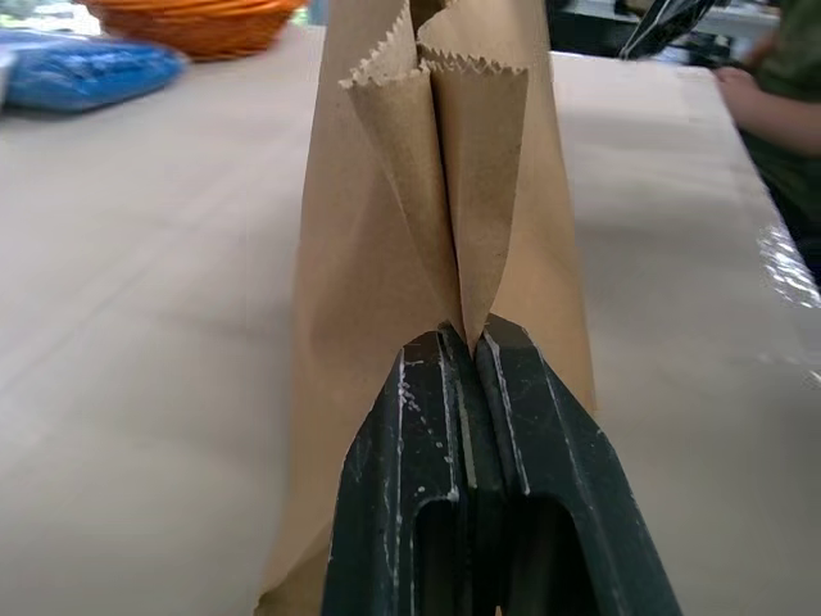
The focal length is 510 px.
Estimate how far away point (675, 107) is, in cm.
52.1
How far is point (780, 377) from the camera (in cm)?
23.0
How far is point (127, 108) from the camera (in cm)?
46.6
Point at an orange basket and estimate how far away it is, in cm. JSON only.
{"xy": [207, 28], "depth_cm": 53.1}
